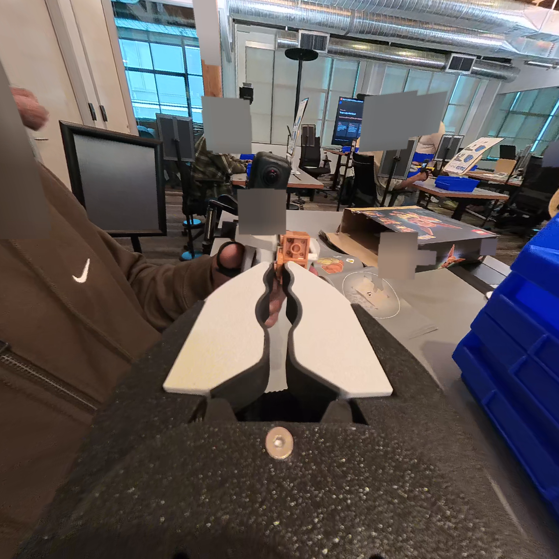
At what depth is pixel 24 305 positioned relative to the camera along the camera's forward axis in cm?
17.4

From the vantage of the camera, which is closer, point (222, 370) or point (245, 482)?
point (245, 482)

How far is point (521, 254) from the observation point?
0.220 meters

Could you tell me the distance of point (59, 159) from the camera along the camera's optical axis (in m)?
2.019

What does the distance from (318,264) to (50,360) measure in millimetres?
417

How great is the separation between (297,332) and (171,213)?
3.740 m

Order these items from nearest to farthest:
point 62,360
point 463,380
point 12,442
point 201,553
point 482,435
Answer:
point 201,553 < point 12,442 < point 62,360 < point 482,435 < point 463,380

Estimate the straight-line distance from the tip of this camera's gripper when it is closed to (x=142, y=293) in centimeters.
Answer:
27.6

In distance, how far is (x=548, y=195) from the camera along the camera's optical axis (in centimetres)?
267.6

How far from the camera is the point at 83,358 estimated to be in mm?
197

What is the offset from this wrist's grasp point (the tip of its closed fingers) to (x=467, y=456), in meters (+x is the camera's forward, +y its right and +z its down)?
(-0.092, 0.042, 0.048)

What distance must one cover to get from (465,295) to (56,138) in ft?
9.781

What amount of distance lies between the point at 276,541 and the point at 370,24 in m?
6.269

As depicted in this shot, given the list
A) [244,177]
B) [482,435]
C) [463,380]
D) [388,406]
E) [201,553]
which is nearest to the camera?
[201,553]

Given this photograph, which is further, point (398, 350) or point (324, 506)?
point (398, 350)

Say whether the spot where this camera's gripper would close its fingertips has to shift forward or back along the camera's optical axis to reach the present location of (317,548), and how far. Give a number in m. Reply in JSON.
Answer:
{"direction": "back", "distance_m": 0.107}

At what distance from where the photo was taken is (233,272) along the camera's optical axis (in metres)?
0.220

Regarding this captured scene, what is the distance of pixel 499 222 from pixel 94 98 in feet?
18.730

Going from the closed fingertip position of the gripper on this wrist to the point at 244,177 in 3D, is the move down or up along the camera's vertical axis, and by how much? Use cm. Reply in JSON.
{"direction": "up", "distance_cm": 85.3}

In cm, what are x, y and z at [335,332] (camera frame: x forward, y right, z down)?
(8.2, 2.0, 1.9)

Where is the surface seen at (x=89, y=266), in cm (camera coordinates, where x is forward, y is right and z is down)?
(24.0, -19.4, -1.3)

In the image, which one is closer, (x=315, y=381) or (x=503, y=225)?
(x=315, y=381)

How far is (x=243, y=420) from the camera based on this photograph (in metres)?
0.239

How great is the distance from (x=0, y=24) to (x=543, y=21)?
279.05 inches

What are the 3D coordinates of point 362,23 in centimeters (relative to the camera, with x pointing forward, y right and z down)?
(408.5, 144.3, -446.0)

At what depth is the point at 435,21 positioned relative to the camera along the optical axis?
389.3 centimetres

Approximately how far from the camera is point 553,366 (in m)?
0.186
